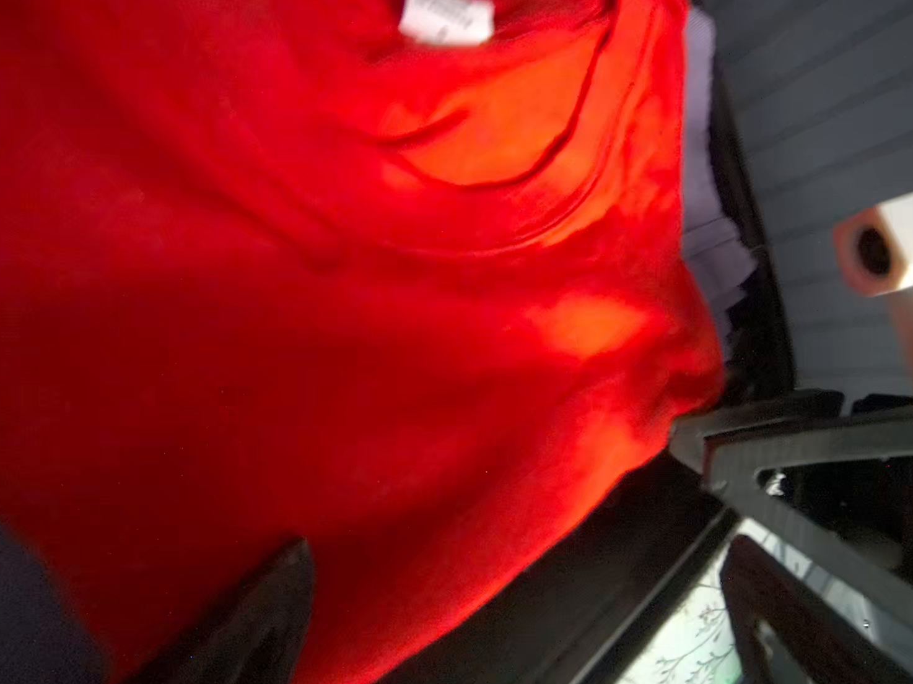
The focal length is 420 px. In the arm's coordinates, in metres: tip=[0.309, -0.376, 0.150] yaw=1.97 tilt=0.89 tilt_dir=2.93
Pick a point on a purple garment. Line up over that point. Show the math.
Purple garment: at (720, 261)
Where the gripper would land: (457, 539)
Error right in the picture ≈ 0.167 m
Error up in the picture ≈ 0.114 m
Picture right, in the arm's axes = (cos(yaw), sin(yaw)) = (cos(1.97), sin(1.97)) = (-0.389, 0.921)
Picture up, in the arm's axes = (-sin(yaw), cos(yaw)) = (-0.921, -0.389)
Move = error right · picture right + error up · picture up = 0.167 · (-0.389, 0.921) + 0.114 · (-0.921, -0.389) = (-0.170, 0.109) m
New position = tip + move = (0.309, -0.376) + (-0.170, 0.109) = (0.139, -0.267) m
Distance to move = √((-0.170)² + 0.109²) = 0.202 m
Lined up to begin with (within 0.02 m)? 0.202 ≥ 0.02, so no
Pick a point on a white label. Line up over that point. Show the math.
White label: at (448, 18)
Where the gripper would land: (457, 539)
Error right in the picture ≈ -0.014 m
Error up in the picture ≈ 0.144 m
Picture right, in the arm's axes = (cos(yaw), sin(yaw)) = (cos(1.97), sin(1.97)) = (-0.389, 0.921)
Picture up, in the arm's axes = (-sin(yaw), cos(yaw)) = (-0.921, -0.389)
Move = error right · picture right + error up · picture up = -0.014 · (-0.389, 0.921) + 0.144 · (-0.921, -0.389) = (-0.127, -0.069) m
New position = tip + move = (0.309, -0.376) + (-0.127, -0.069) = (0.182, -0.445) m
Distance to move = √((-0.127)² + (-0.069)²) = 0.145 m
Lined up to begin with (within 0.02 m)? 0.145 ≥ 0.02, so no
